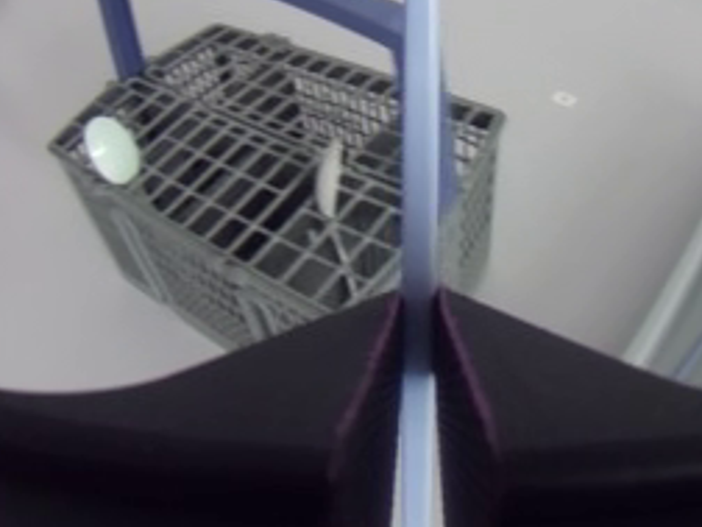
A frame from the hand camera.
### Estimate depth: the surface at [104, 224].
around 360 mm

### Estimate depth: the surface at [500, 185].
around 442 mm

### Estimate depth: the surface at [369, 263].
around 264 mm

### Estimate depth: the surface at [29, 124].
around 561 mm

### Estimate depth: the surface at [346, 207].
around 277 mm

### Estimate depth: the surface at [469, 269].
around 356 mm

